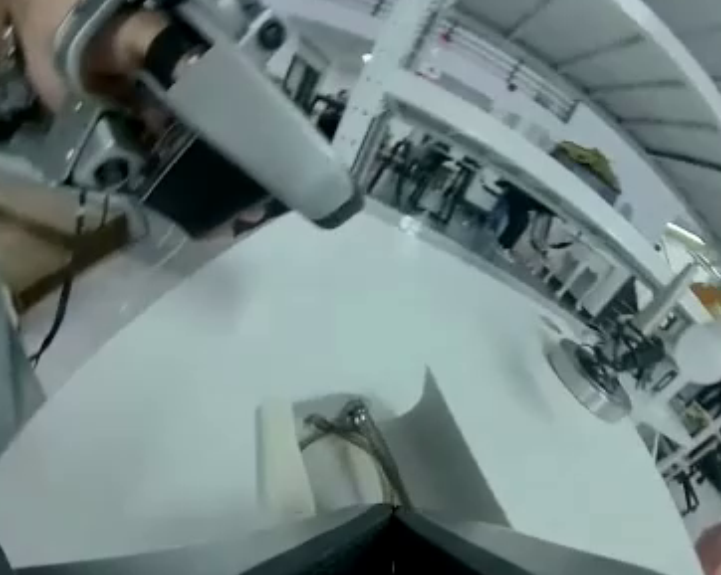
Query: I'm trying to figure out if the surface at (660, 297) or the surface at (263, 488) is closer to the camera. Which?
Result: surface at (263, 488)
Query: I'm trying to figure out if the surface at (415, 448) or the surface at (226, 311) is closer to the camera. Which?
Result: surface at (415, 448)
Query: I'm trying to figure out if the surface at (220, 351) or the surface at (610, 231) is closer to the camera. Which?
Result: surface at (220, 351)
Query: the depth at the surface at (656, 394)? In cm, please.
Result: 103.8
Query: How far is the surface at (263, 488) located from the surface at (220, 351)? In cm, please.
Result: 9.4
